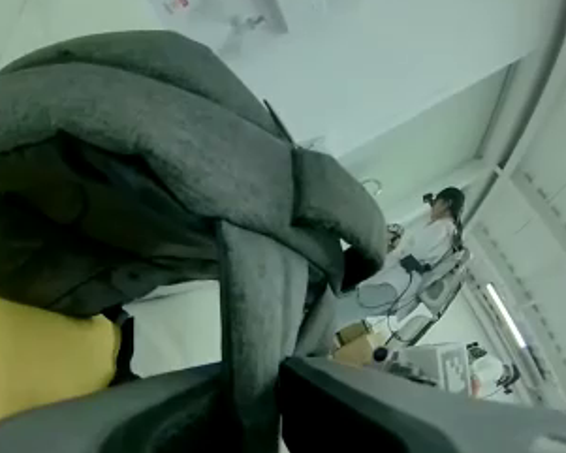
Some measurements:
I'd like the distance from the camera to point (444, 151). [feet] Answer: 7.9
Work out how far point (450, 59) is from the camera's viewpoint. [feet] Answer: 4.0
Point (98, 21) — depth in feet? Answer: 0.9
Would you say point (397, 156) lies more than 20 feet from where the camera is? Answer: no
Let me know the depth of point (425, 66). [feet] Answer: 3.9
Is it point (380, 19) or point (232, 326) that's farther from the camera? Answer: point (380, 19)
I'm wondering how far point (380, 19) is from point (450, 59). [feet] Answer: 1.9
